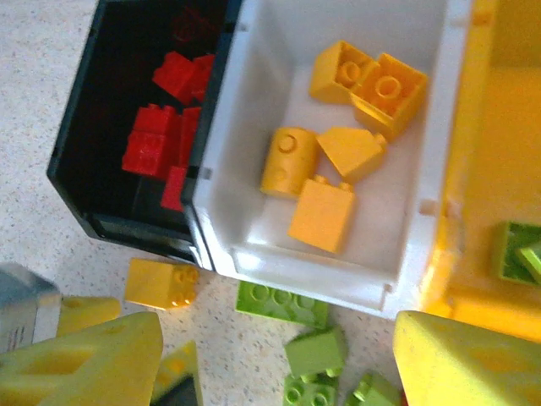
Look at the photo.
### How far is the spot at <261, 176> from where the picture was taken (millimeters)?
240 mm.

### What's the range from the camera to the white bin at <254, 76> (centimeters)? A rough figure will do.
20 cm.

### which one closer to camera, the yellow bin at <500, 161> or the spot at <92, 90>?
The yellow bin at <500, 161>.

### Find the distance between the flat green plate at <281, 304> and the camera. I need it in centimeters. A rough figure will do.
22 cm.

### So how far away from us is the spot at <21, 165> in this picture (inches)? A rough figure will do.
14 in.

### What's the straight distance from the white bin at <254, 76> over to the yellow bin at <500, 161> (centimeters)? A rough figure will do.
16 cm.

